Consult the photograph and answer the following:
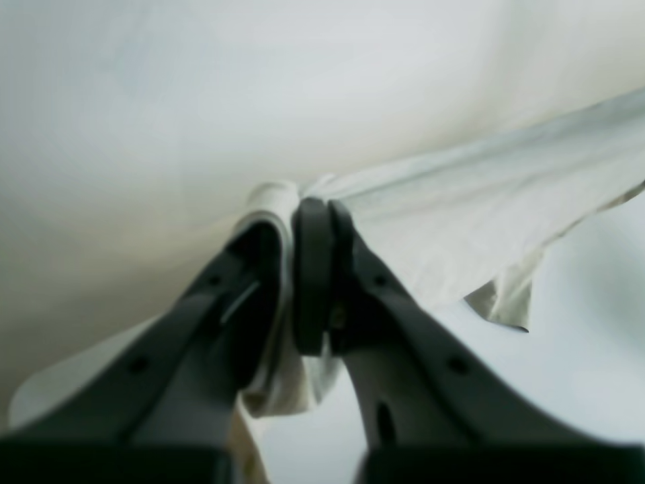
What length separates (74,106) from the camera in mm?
432

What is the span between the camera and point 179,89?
470mm

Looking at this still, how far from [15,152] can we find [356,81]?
47.6 cm

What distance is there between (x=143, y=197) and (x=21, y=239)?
0.613 feet

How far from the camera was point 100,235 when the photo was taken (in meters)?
0.567

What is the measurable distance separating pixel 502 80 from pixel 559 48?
11.8cm

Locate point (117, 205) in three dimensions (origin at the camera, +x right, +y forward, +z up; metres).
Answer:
(-0.314, 0.542, 0.056)

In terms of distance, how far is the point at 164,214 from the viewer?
588 mm

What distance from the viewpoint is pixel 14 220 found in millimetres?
494

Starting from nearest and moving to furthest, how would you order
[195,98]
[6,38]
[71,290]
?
1. [6,38]
2. [195,98]
3. [71,290]

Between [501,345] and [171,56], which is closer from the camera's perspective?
[171,56]

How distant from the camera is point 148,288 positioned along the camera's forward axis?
0.686m

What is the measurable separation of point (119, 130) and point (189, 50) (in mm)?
140

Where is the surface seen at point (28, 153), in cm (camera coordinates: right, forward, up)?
(-37.6, 44.5, 11.3)

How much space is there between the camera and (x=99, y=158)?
485 mm

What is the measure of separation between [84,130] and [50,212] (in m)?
0.145

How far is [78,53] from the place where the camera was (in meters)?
0.400

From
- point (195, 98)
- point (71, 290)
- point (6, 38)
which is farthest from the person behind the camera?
point (71, 290)

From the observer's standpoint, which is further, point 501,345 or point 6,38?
point 501,345

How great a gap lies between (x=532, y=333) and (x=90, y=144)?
2.285 ft

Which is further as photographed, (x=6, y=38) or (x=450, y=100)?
(x=450, y=100)

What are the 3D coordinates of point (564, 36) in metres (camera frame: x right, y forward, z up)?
(0.427, 0.669, 0.364)

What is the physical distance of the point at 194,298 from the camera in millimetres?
79
